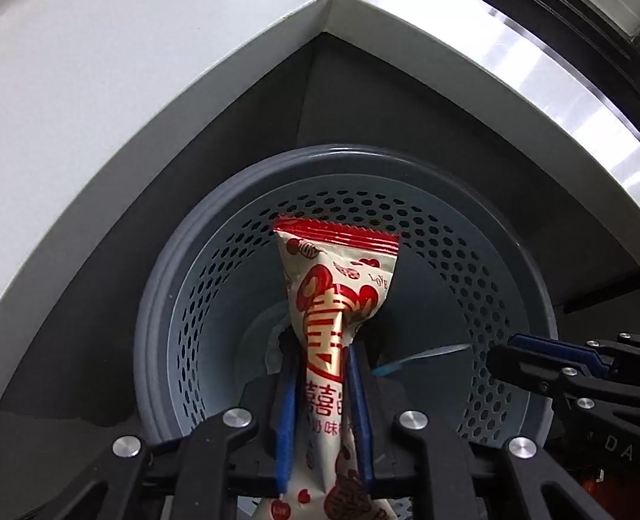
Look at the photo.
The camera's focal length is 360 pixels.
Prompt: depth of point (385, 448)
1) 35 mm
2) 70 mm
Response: 2

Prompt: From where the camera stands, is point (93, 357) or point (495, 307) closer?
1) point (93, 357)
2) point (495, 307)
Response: 1

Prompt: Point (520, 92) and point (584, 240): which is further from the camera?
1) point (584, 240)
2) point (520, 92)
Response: 1

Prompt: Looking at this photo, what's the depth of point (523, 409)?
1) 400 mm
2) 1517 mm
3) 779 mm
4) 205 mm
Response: 4

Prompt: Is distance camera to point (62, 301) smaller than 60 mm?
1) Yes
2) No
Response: 2

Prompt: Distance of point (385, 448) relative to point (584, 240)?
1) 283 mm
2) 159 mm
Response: 1

